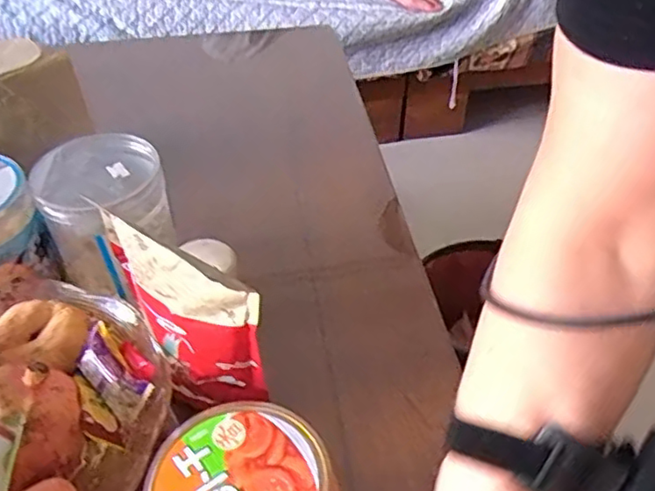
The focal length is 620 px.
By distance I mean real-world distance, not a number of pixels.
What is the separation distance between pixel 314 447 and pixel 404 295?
0.254 meters

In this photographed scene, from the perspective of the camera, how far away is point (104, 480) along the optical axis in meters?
0.404

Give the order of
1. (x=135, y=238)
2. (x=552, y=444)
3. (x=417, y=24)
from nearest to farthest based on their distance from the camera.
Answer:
(x=552, y=444)
(x=135, y=238)
(x=417, y=24)

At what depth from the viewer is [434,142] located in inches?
71.16

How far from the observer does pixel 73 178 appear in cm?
51.0

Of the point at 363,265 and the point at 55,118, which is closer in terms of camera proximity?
the point at 363,265

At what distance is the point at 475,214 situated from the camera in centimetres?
183.3

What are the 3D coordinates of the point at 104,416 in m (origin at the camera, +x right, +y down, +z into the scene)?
(-0.148, 0.113, 0.412)

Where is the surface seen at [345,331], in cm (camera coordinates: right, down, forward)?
(1.6, 7.5, 54.2)

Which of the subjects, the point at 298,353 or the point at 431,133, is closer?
the point at 298,353

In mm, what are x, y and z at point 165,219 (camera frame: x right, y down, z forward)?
(-132, -21, 507)

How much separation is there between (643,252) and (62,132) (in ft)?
2.086

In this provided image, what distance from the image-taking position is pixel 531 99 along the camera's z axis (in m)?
1.805

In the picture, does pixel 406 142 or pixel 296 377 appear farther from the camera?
pixel 406 142

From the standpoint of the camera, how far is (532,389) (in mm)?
286

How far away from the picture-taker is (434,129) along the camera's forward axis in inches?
70.69

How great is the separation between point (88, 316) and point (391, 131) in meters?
1.380

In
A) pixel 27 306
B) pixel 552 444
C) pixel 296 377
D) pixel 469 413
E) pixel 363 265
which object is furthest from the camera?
pixel 363 265

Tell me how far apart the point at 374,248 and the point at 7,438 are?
0.377 meters

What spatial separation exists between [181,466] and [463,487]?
151mm

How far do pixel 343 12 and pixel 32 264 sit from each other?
3.745ft

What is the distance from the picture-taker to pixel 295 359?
0.509m

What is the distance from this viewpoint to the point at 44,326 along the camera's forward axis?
447mm
